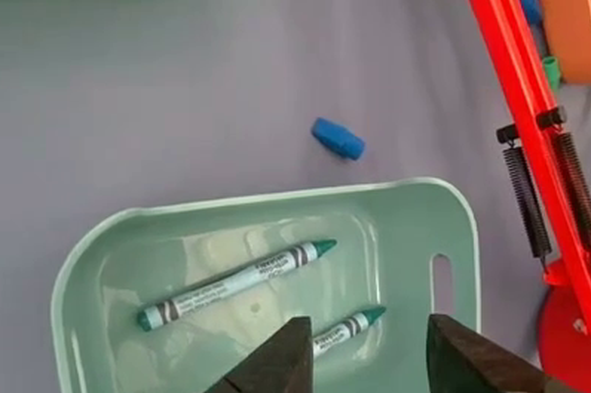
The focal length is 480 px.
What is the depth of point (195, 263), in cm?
19.9
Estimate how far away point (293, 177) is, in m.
0.219
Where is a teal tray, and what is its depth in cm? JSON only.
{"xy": [134, 372], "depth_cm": 19.1}
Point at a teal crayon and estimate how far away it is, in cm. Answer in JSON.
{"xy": [276, 266], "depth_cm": 21.2}
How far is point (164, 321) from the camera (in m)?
0.190
